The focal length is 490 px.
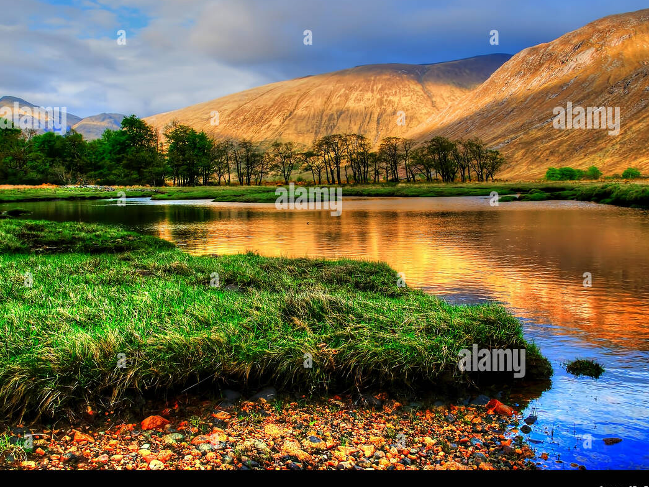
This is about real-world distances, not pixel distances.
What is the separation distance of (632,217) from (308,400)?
44.8 meters

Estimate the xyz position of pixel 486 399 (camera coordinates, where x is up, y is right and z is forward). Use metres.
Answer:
(-2.40, 2.48, 7.74)

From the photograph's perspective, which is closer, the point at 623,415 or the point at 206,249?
the point at 623,415

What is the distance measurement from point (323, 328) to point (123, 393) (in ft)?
12.1

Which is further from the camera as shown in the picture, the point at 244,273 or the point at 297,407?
the point at 244,273

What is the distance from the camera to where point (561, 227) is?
36.4m

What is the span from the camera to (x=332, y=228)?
121 ft

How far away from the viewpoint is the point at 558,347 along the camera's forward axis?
411 inches

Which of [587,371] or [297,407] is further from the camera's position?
[587,371]

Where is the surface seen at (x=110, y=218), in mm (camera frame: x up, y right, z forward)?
(2179, -18977, 43172)

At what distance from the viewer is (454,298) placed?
14727 mm

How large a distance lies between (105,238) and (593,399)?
20621 mm

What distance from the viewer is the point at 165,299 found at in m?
10.8

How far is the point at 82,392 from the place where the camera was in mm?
6828

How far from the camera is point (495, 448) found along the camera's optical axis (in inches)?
244

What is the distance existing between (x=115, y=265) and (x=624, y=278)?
17687 mm

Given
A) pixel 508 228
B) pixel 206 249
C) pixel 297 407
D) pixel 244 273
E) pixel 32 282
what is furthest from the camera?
pixel 508 228

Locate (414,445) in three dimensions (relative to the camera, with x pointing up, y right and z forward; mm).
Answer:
(-2496, 1112, 6239)

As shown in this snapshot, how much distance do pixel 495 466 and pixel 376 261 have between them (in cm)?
1301

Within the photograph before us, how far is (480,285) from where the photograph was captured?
1668 cm

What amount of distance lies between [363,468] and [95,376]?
4010 millimetres

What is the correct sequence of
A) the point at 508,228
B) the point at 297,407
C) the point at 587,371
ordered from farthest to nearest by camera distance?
1. the point at 508,228
2. the point at 587,371
3. the point at 297,407

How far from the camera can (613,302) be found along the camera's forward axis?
14556 millimetres
